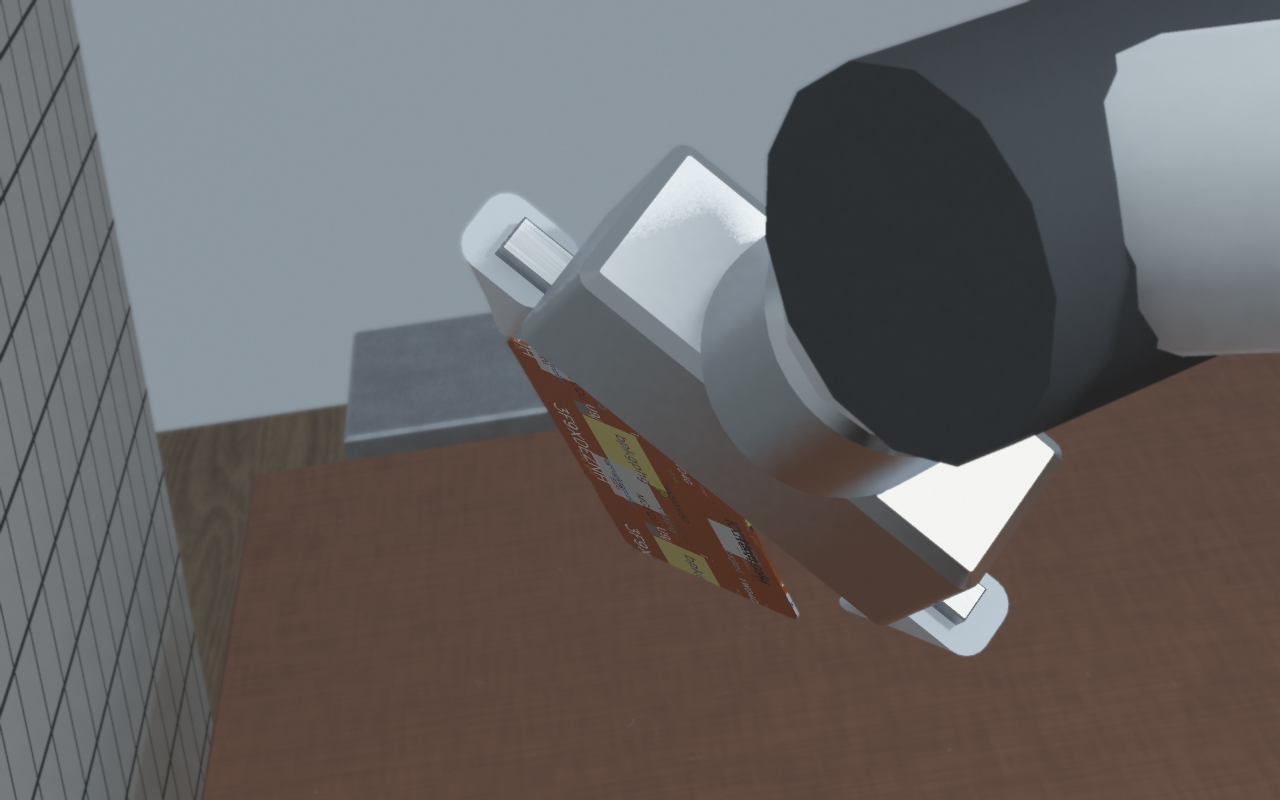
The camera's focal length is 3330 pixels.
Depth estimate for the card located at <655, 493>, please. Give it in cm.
77 centimetres from the camera.
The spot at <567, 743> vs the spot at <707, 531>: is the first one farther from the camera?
Yes
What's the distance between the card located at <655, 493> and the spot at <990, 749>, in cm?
It's about 50 centimetres.
